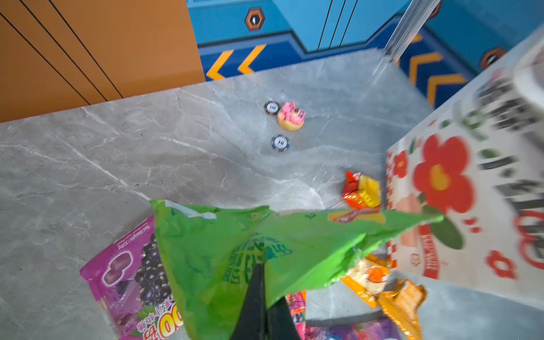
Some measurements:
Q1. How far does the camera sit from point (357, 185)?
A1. 35.5 centimetres

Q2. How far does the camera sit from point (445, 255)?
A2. 21.6 centimetres

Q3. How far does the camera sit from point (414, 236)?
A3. 26.8 centimetres

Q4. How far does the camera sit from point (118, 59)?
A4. 39.6 centimetres

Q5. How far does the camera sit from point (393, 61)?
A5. 59.5 centimetres

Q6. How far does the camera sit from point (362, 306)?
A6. 29.8 centimetres

